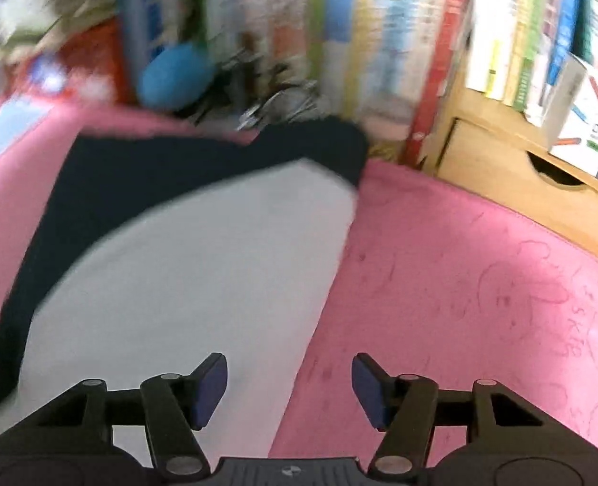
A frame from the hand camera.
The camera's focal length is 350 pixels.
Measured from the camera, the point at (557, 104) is 23.1 centimeters away.
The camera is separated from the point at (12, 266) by 20.3 centimeters.
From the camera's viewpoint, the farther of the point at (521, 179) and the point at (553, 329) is the point at (521, 179).
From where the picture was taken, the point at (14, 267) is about 20.2 centimeters away.
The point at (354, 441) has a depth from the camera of 15.0 centimeters.
